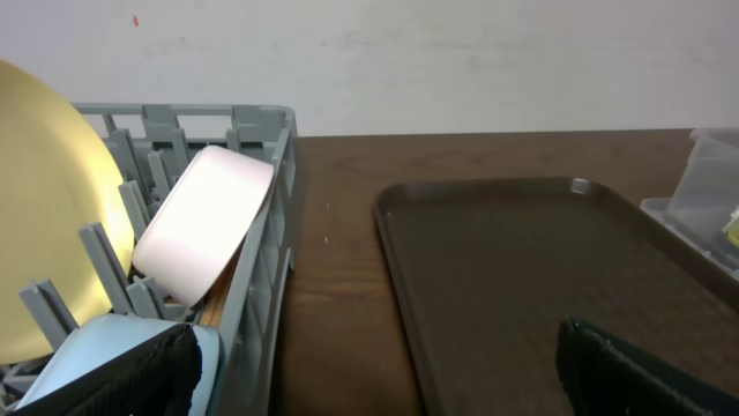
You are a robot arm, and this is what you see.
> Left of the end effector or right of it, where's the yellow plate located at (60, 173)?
left
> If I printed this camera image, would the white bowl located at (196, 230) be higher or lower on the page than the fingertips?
higher
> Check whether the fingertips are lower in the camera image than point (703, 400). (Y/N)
N
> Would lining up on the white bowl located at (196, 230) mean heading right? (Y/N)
N
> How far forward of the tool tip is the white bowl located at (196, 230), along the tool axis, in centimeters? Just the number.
12.9
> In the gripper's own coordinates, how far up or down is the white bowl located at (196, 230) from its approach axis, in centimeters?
down by 4.0
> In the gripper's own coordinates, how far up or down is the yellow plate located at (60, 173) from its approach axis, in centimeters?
down by 2.6
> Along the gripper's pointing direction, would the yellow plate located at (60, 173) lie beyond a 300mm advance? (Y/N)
N
